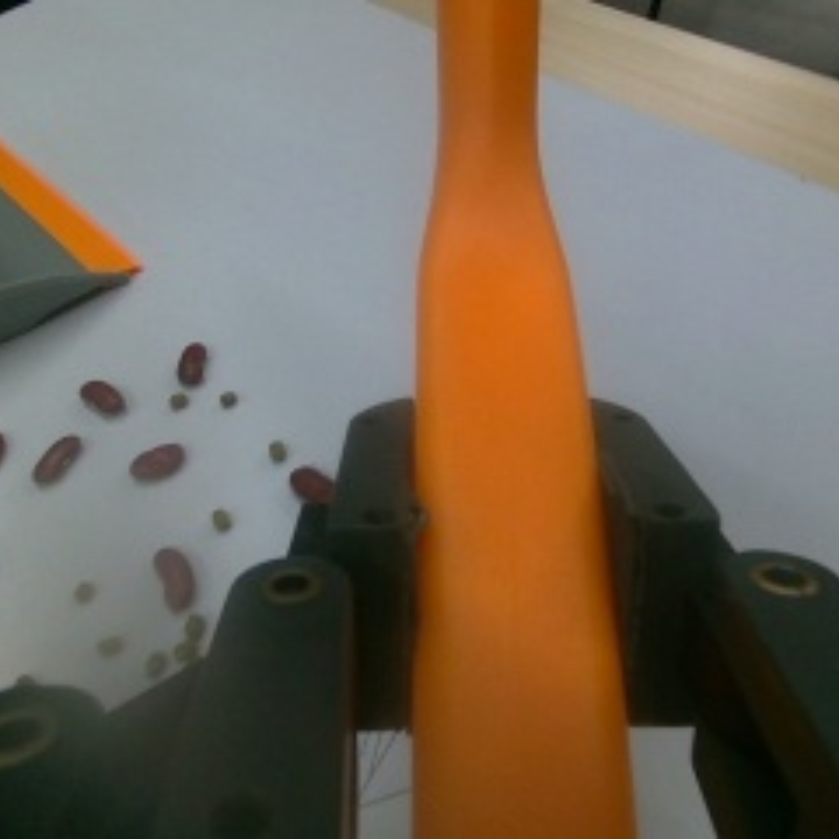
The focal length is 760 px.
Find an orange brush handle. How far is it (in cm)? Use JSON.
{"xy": [519, 683], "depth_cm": 7.3}
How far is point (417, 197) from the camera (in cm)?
26.9
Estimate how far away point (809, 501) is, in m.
0.181
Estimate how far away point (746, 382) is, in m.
0.205
